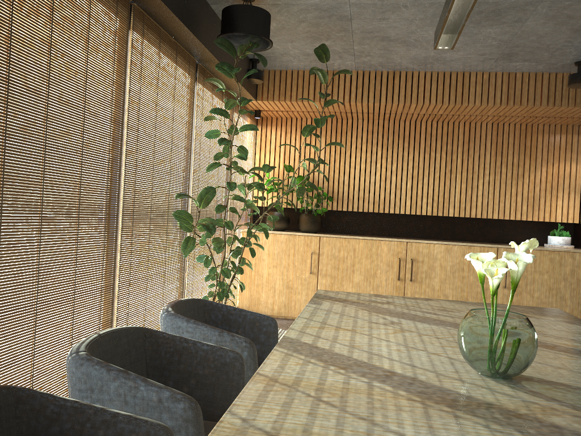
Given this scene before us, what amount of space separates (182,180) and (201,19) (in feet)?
5.28

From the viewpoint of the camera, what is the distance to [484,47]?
220 inches

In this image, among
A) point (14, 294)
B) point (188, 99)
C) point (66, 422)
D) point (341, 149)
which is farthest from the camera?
point (341, 149)

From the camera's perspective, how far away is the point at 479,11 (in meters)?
4.66

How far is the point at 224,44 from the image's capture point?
443cm

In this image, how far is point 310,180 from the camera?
7937 mm

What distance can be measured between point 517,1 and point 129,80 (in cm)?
338

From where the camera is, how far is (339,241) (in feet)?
23.8

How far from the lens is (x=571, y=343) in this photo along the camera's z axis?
2622 mm

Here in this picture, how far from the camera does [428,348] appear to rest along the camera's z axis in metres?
2.34

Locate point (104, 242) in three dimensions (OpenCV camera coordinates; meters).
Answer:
(-1.34, 0.17, 3.63)

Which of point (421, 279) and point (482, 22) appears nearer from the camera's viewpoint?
point (482, 22)

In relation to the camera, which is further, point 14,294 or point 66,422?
point 14,294

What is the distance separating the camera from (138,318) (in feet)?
13.9

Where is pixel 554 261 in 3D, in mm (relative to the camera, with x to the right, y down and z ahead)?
(3564, 587, 6804)

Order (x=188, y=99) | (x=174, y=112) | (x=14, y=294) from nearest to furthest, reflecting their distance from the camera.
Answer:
(x=14, y=294)
(x=174, y=112)
(x=188, y=99)

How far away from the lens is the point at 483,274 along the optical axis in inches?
78.7

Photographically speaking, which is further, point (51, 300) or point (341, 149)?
point (341, 149)

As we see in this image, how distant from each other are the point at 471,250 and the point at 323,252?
2056 mm

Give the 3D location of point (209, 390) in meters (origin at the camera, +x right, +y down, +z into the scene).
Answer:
(-0.39, 0.83, 2.44)

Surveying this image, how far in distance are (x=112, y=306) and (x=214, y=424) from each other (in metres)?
1.77

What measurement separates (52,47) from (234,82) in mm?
3243

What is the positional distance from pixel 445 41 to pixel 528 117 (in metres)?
3.88
